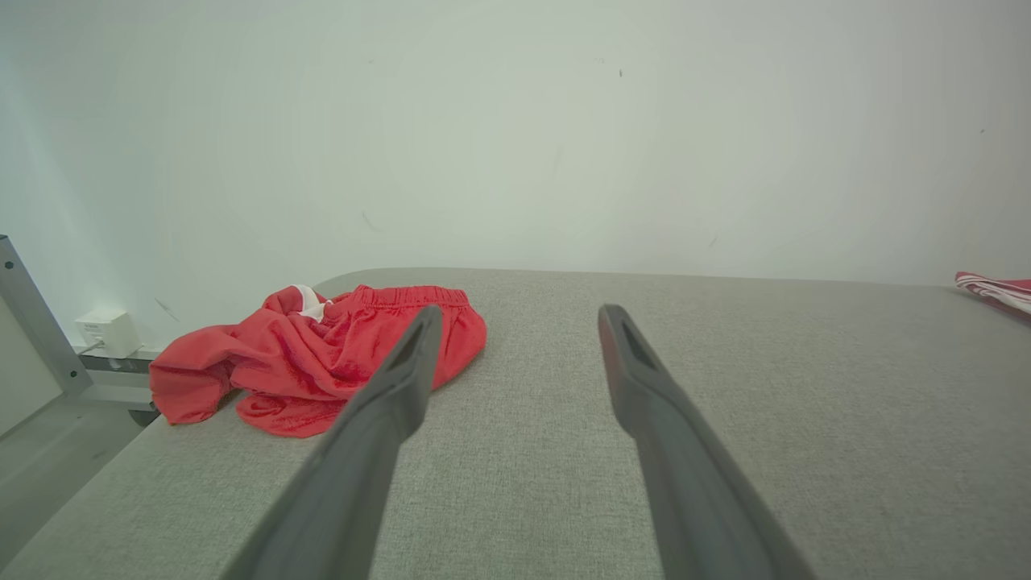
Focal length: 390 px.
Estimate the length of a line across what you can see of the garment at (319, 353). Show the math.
Actual size ~ 25.4 cm
Opposite edges: (164, 414), (466, 297)
Size in the image = sqrt((466 - 164)**2 + (414 - 297)**2) = 324 px
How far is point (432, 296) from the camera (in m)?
0.31
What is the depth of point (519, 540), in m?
0.21
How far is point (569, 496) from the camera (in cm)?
22.7
